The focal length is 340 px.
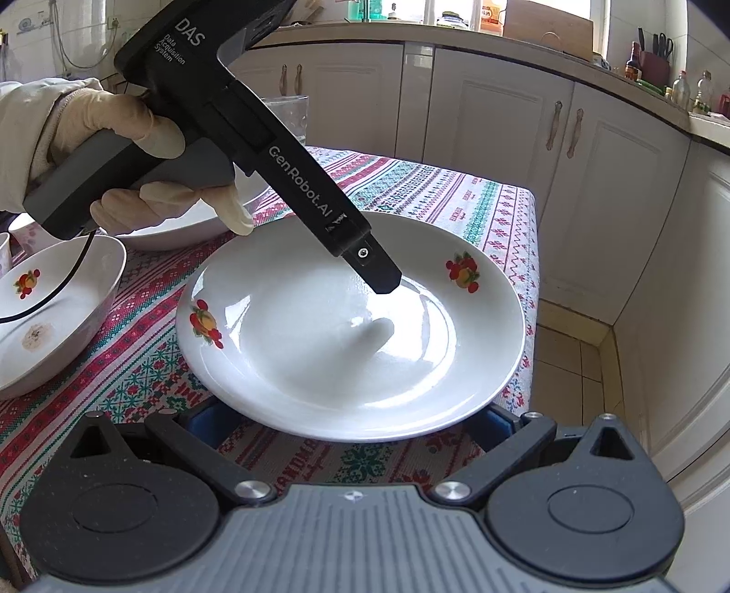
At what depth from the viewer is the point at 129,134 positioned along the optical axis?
0.369 feet

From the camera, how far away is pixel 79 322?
0.589ft

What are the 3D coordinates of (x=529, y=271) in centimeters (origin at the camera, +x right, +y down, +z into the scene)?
(14.4, -3.5, 25.1)

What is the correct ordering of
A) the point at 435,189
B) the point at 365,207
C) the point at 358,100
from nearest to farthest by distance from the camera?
the point at 365,207
the point at 435,189
the point at 358,100

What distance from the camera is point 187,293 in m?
0.144

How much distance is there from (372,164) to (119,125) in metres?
0.381

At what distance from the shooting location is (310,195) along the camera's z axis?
0.120 metres

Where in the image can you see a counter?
[646, 96]

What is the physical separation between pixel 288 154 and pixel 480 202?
0.308 meters

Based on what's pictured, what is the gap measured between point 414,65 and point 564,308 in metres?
0.858

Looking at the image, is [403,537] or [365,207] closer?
[403,537]

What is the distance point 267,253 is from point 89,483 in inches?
6.24

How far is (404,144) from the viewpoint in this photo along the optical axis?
89.3cm

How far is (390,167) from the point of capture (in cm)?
43.6

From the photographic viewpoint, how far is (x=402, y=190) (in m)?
0.368

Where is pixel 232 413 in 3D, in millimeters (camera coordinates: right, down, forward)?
(-45, 37, 116)

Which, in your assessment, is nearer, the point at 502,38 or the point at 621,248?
the point at 502,38

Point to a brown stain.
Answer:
[33, 337]

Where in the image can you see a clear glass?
(292, 118)

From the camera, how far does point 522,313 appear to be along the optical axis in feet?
0.469
